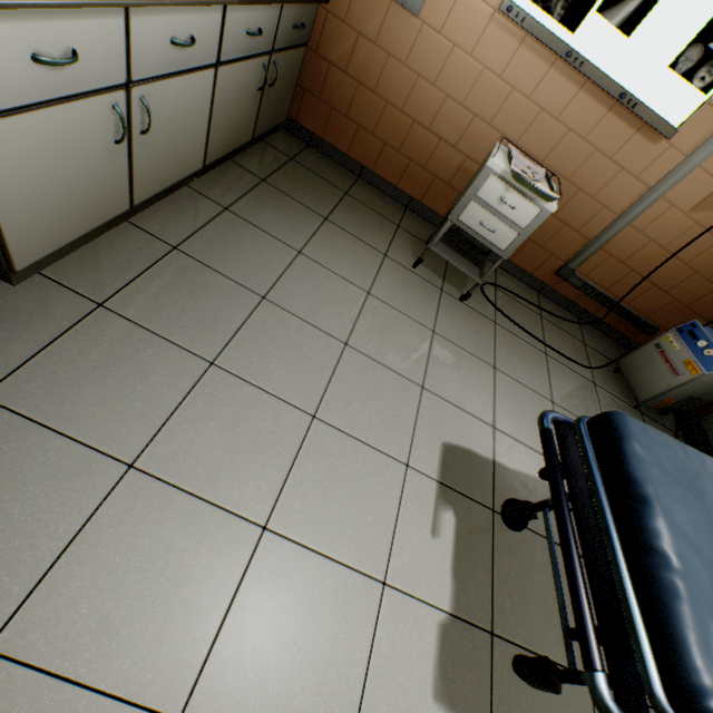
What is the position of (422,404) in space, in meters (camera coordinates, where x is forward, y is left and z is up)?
(1.95, -0.36, -0.26)

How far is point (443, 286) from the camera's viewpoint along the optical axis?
2.75 metres

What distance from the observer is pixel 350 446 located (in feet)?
5.28

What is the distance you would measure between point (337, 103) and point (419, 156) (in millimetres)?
776

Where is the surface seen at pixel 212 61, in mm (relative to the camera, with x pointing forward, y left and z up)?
(1681, 680, 1389)

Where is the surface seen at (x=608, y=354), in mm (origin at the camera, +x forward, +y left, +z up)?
(3350, -2371, 16)

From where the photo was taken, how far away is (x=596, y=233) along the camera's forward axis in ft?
9.75

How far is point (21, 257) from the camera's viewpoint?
4.19ft

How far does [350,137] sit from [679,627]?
11.0 feet

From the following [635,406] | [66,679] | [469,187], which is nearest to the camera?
[66,679]

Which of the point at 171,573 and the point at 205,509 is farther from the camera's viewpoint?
the point at 205,509

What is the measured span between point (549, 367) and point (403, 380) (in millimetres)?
1451

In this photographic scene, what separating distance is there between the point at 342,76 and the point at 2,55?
2.39 m

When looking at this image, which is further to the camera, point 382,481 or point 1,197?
point 382,481

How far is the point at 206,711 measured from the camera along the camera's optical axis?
0.96 meters

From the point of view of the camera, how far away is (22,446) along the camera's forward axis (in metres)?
1.11

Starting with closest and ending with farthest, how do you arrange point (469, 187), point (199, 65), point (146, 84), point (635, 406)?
point (146, 84), point (199, 65), point (469, 187), point (635, 406)

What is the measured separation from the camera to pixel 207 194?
7.08 ft

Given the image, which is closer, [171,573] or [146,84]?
[171,573]

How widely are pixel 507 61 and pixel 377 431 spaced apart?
2.62 meters

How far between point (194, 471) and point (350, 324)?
112cm

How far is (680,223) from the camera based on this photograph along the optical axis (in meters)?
2.76

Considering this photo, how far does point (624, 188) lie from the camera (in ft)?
8.89
